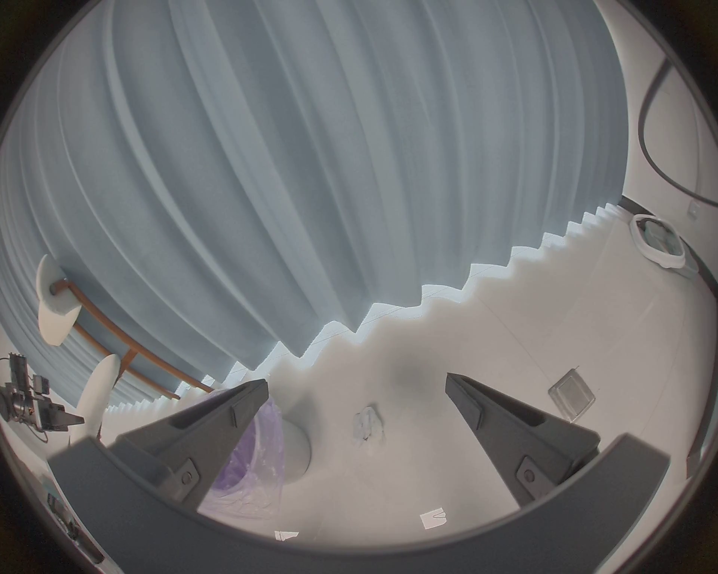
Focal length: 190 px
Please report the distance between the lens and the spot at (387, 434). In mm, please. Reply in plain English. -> I'd estimate 417 millimeters.
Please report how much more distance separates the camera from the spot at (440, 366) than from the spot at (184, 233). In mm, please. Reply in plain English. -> 191 millimeters farther.
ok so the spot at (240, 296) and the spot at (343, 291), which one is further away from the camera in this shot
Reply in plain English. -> The spot at (343, 291), by depth.
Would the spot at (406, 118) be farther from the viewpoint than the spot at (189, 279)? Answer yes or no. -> No.
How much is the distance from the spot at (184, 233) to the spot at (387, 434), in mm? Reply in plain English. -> Best guess: 670 millimeters.
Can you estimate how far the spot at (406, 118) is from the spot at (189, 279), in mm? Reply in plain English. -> The distance is about 661 millimeters.
